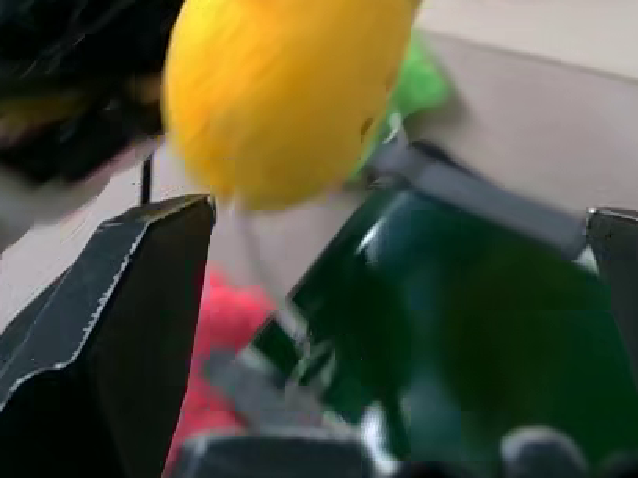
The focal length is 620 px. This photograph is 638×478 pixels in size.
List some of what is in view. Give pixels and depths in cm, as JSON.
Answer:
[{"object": "yellow toy", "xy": [306, 43], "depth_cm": 10.3}]

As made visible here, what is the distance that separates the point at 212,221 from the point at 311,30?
39 mm

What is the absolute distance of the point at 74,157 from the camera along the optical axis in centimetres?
14.6

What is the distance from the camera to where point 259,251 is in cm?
32.7

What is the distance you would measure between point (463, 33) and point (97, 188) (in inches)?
10.36

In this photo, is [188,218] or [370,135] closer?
[188,218]

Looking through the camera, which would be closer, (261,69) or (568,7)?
(261,69)

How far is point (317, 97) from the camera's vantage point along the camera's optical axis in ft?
0.352

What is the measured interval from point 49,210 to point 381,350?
106mm

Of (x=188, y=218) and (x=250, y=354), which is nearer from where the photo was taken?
(x=188, y=218)

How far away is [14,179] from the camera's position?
14.9cm

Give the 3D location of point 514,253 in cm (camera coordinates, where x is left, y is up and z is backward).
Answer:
(-6.3, -0.4, -19.7)

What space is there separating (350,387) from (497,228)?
0.071m

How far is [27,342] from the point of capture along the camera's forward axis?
6.3cm

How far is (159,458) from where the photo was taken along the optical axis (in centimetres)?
7.7

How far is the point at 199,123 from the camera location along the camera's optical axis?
0.353 ft

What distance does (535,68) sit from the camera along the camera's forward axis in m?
0.319

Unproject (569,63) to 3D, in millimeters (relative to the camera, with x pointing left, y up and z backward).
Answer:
(-132, 92, -311)
